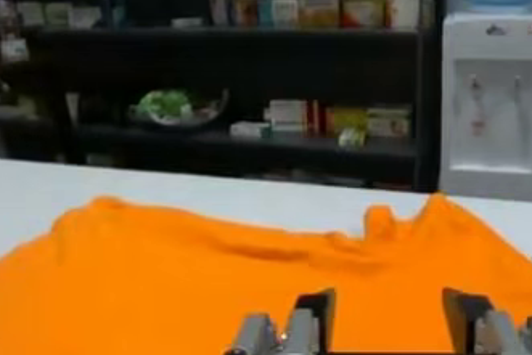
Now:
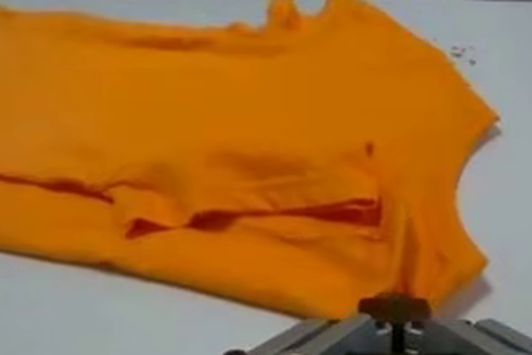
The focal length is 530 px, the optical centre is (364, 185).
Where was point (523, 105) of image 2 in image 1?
out of view
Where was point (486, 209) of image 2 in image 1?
out of view
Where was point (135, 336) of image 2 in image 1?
out of view
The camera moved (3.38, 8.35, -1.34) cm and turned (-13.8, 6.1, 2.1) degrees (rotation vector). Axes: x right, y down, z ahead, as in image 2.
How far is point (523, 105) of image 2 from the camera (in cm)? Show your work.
Match in image 1: out of view, so can't triangulate
Depth ~ 39.5 cm
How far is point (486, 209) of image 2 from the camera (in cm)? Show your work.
Match in image 1: out of view, so can't triangulate
Depth ~ 30.4 cm
